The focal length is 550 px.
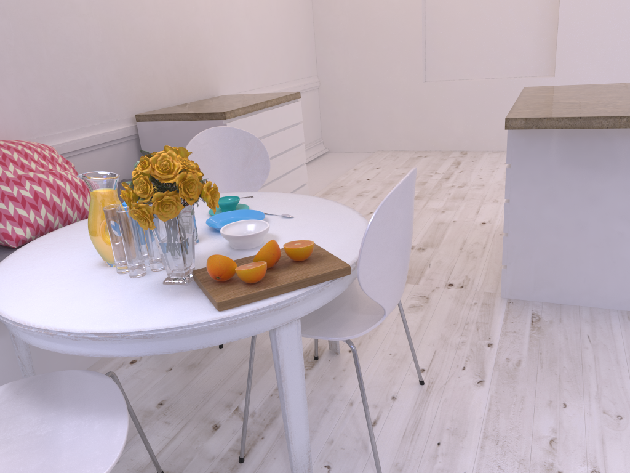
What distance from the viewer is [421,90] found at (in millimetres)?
5578

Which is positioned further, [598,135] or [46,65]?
[46,65]

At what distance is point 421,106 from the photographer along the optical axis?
5636 millimetres

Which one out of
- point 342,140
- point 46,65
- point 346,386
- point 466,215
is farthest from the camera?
point 342,140

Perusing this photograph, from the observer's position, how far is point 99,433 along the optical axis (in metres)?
1.16

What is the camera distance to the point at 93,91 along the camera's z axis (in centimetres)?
311

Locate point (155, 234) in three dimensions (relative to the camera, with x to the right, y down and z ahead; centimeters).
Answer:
(-40, 0, 135)

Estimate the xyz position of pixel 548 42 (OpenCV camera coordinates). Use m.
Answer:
(2.19, -1.81, 5.11)

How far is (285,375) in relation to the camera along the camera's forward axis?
53.3 inches

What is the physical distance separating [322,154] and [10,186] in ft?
13.7

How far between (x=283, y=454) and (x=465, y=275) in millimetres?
1484

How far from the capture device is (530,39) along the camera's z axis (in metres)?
5.16

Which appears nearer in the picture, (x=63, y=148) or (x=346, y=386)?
(x=346, y=386)

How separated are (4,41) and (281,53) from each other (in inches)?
115

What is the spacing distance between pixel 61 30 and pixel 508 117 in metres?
2.32

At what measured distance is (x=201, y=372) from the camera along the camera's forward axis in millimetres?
2134

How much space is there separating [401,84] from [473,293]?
3.56 metres

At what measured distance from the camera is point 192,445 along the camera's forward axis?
1746 millimetres

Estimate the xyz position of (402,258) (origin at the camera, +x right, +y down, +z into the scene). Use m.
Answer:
(0.24, 0.06, 1.49)

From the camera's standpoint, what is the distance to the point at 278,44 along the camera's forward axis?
5.10m

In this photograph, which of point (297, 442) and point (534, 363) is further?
point (534, 363)

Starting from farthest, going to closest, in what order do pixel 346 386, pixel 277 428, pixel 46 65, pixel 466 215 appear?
pixel 466 215 → pixel 46 65 → pixel 346 386 → pixel 277 428

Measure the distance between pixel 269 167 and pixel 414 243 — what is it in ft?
3.58
